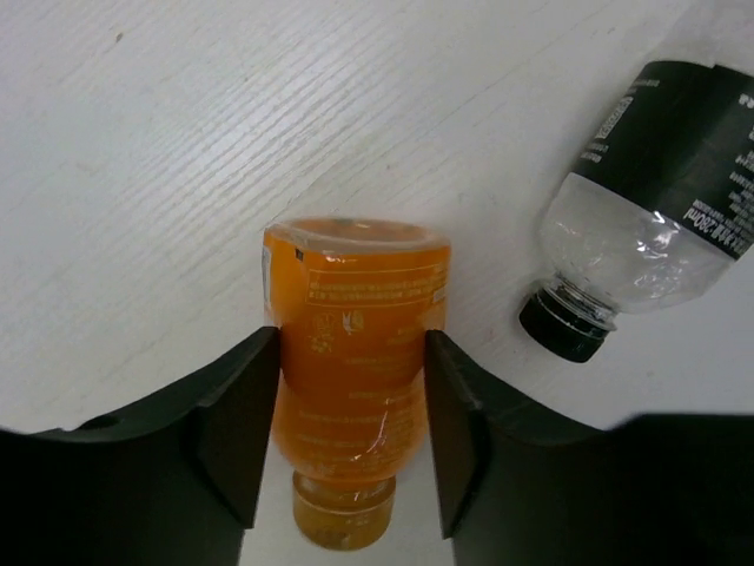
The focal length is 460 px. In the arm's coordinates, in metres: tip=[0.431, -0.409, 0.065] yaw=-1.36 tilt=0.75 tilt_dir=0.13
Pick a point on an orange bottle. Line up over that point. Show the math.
Orange bottle: at (355, 288)
Where the gripper would land: (351, 339)
Offset right in the image ≈ 0.000 m
Offset up in the image ≈ 0.019 m
Image right, in the arm's axes = (cos(yaw), sin(yaw)) = (cos(-1.36), sin(-1.36)) = (0.209, -0.978)
Image up, in the arm's axes = (-sin(yaw), cos(yaw)) = (0.978, 0.209)
Move = offset right × image right + offset up × image up = 0.000 × (0.209, -0.978) + 0.019 × (0.978, 0.209) = (0.019, 0.004) m
Goal = tip + move = (0.431, -0.409) + (0.019, 0.004) = (0.450, -0.405) m
Distance to move = √(0.019² + 0.004²) = 0.019 m
Lined up already (within 0.02 m)? 0.019 < 0.02, so yes
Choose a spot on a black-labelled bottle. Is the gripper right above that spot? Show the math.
Black-labelled bottle: at (648, 221)
Where the gripper would land: (351, 339)
Offset right in the image ≈ 0.096 m
Offset up in the image ≈ 0.038 m
Image right, in the arm's axes = (cos(yaw), sin(yaw)) = (cos(-1.36), sin(-1.36)) = (0.209, -0.978)
Image up, in the arm's axes = (-sin(yaw), cos(yaw)) = (0.978, 0.209)
Move = offset right × image right + offset up × image up = 0.096 × (0.209, -0.978) + 0.038 × (0.978, 0.209) = (0.057, -0.086) m
Goal = tip + move = (0.431, -0.409) + (0.057, -0.086) = (0.488, -0.495) m
Distance to move = √(0.057² + (-0.086)²) = 0.103 m
Lined up (within 0.02 m)? 0.103 ≥ 0.02, so no
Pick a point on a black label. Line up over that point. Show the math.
Black label: at (674, 147)
Where the gripper would land: (351, 339)
Offset right in the image ≈ 0.100 m
Offset up in the image ≈ 0.060 m
Image right, in the arm's axes = (cos(yaw), sin(yaw)) = (cos(-1.36), sin(-1.36)) = (0.209, -0.978)
Image up, in the arm's axes = (-sin(yaw), cos(yaw)) = (0.978, 0.209)
Move = offset right × image right + offset up × image up = 0.100 × (0.209, -0.978) + 0.060 × (0.978, 0.209) = (0.080, -0.085) m
Goal = tip + move = (0.431, -0.409) + (0.080, -0.085) = (0.511, -0.494) m
Distance to move = √(0.080² + (-0.085)²) = 0.117 m
Lined up already (within 0.02 m)? 0.117 ≥ 0.02, so no
